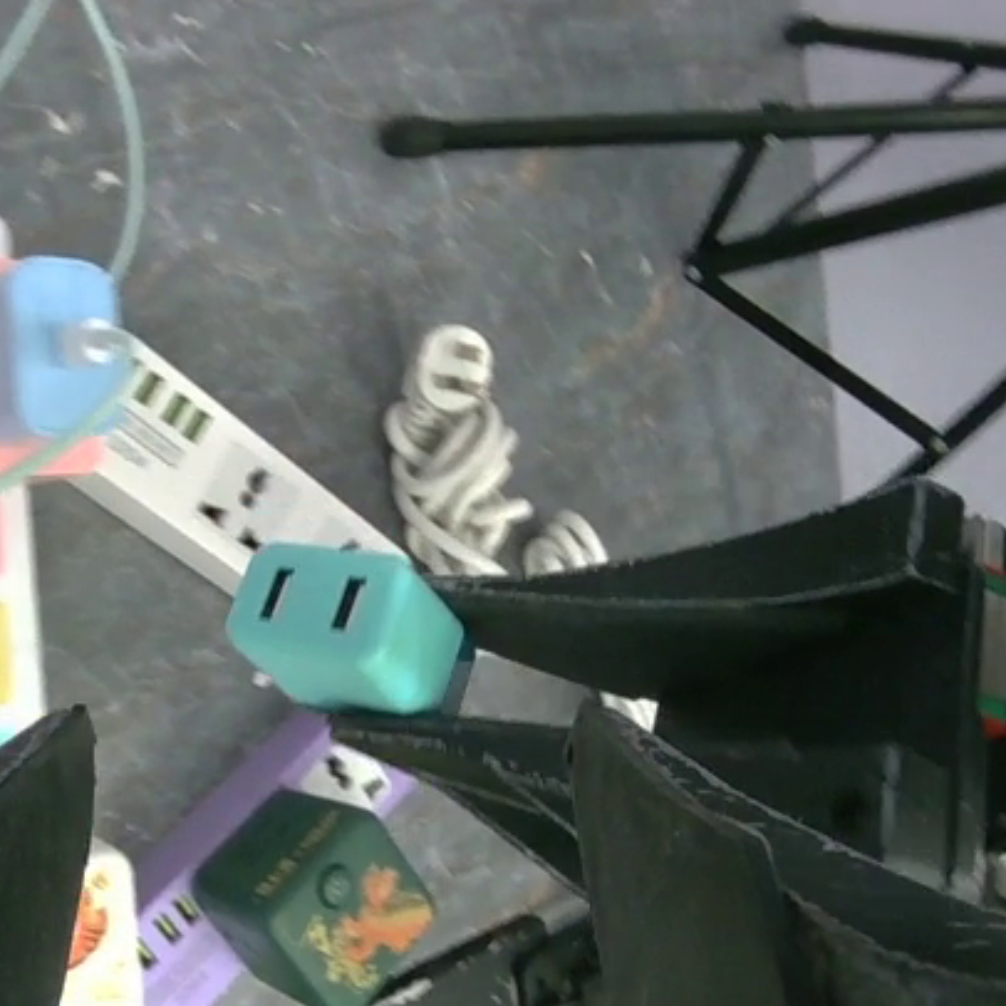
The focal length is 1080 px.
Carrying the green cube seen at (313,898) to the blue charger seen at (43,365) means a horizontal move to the left in the frame.
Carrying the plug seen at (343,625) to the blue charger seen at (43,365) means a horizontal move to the left in the frame.
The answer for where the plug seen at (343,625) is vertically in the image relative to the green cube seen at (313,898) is up.
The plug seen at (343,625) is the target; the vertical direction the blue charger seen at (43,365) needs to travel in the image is down.
